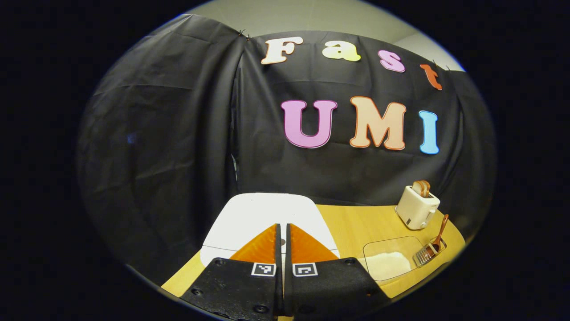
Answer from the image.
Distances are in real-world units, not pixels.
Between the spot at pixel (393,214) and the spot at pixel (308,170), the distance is 0.540 meters.
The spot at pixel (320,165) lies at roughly 0.734 meters from the camera.
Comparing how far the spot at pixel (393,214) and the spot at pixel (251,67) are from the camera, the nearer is the spot at pixel (393,214).
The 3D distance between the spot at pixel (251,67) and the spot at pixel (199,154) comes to 0.694 meters.
